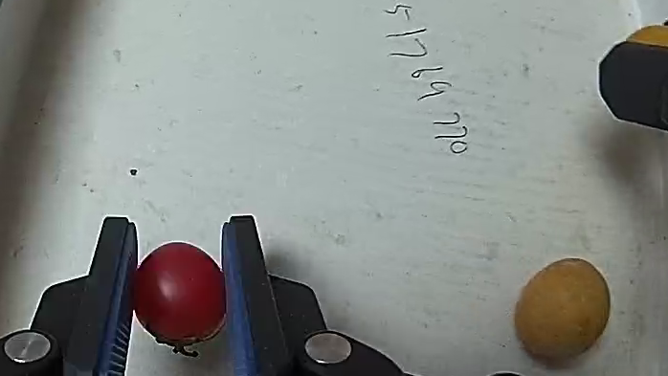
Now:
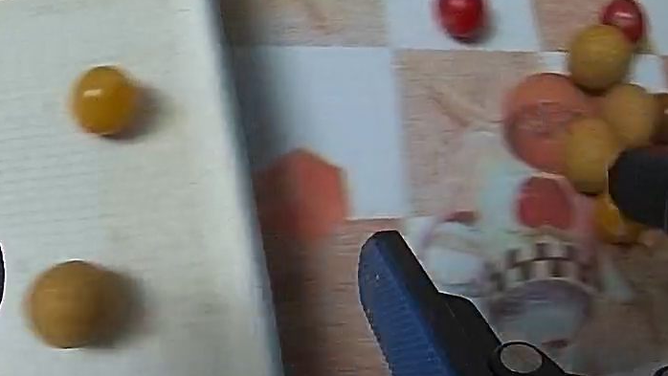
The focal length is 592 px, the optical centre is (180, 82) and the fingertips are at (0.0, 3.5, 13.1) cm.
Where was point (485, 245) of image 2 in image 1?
out of view
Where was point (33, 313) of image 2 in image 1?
[524, 313]
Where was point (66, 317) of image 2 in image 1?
[567, 324]
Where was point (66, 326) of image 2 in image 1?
[561, 335]
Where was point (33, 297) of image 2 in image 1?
[530, 294]
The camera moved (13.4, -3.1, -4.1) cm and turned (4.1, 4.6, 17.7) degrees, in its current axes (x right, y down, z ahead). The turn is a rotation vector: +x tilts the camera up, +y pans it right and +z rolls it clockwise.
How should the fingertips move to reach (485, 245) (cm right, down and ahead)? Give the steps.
Match in image 1: out of view, so can't triangulate
Depth by eye ≈ 17.5 cm
Right of the camera ≈ 10.3 cm
Down from the camera ≈ 5.5 cm
Offset = (right, down, depth) − fingertips = (10.3, 5.5, 17.5) − (0.0, 3.5, 13.1) = (10.3, 2.0, 4.4) cm
Between the fingers? no
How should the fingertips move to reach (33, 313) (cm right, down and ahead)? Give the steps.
Match in image 1: (524, 313)
Lens distortion: too large to triangulate
Depth by eye ≈ 15.5 cm
Right of the camera ≈ -4.1 cm
Down from the camera ≈ 6.5 cm
Offset = (right, down, depth) − fingertips = (-4.1, 6.5, 15.5) − (0.0, 3.5, 13.1) = (-4.1, 3.0, 2.4) cm
Between the fingers? no
